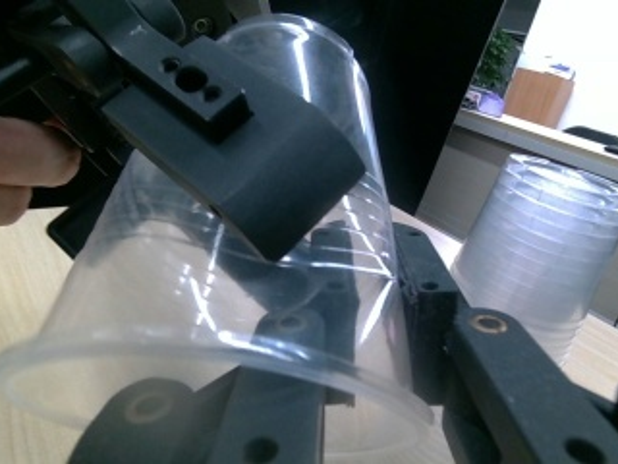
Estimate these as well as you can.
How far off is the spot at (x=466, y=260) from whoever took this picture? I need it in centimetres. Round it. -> 18
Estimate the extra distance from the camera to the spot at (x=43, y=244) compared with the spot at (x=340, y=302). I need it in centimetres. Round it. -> 31
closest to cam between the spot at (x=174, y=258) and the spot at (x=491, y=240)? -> spot at (x=174, y=258)
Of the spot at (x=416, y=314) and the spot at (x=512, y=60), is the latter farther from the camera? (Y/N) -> Y
